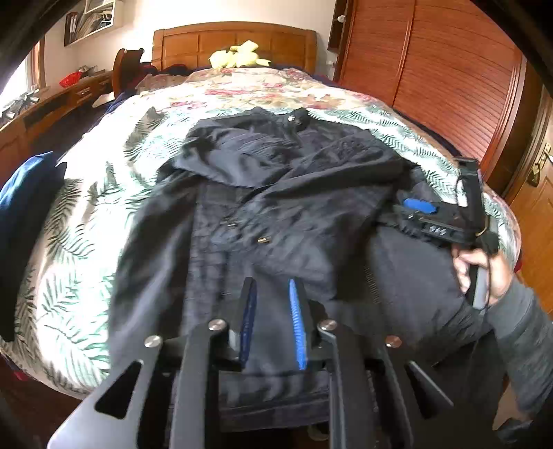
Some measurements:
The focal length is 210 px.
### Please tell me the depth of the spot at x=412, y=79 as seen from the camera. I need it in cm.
About 73 centimetres from the camera.

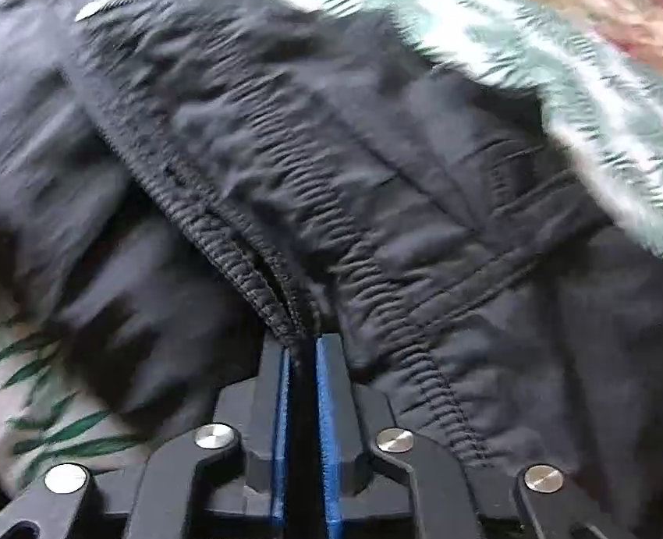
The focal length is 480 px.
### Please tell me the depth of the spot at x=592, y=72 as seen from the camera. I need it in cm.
About 48 centimetres from the camera.

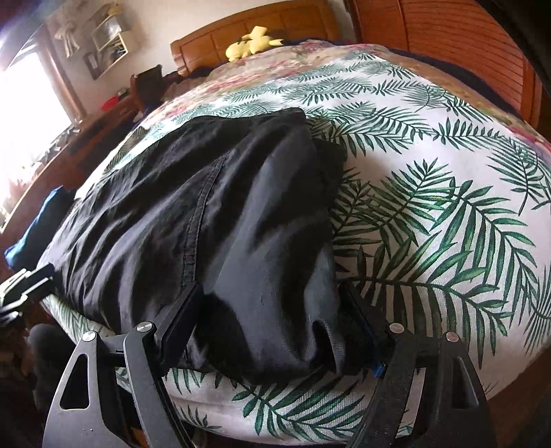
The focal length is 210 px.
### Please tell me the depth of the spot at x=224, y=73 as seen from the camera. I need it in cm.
About 117 centimetres from the camera.

